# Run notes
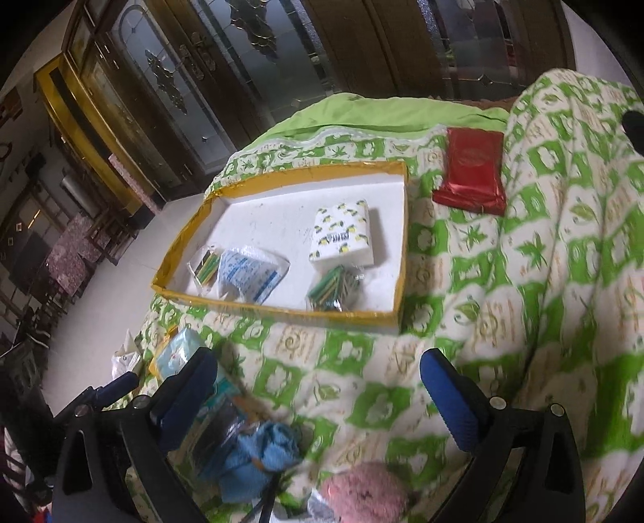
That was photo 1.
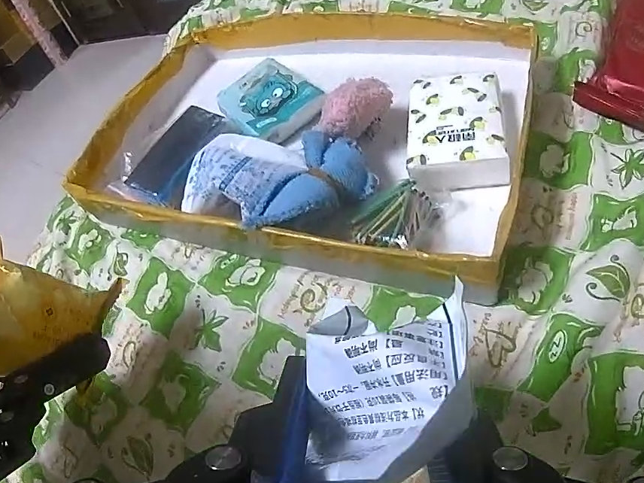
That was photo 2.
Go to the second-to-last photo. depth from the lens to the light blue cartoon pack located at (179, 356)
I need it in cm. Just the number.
18.8
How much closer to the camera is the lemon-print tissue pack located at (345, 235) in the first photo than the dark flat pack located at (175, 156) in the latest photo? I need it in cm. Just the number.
7.3
